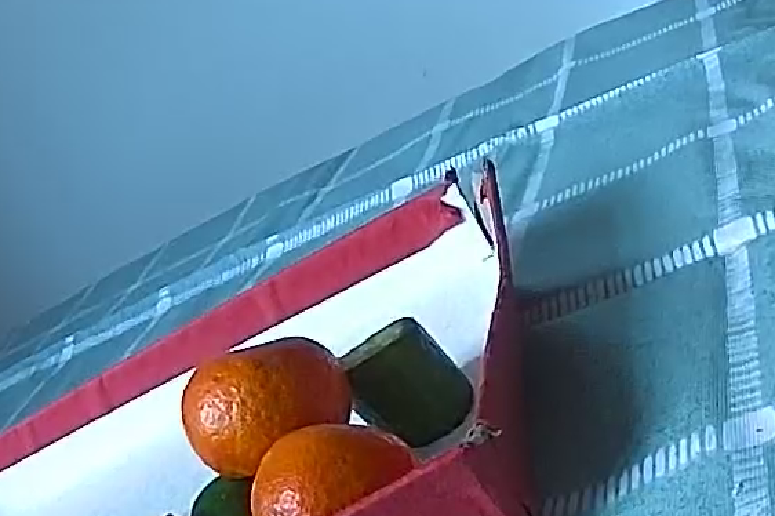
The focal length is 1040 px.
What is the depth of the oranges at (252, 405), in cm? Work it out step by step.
Real size ≈ 4.5 cm
Endpoints: (190, 442), (335, 357)
Size in pixels = √((335 − 190)² + (442 − 357)²) = 168 px
Distance = focal length × real size / size in pixels = 1040 × 4.5 / 168 = 27.9 cm
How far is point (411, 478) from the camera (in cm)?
21.7
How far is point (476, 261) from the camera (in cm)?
38.5
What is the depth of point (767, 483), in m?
0.207
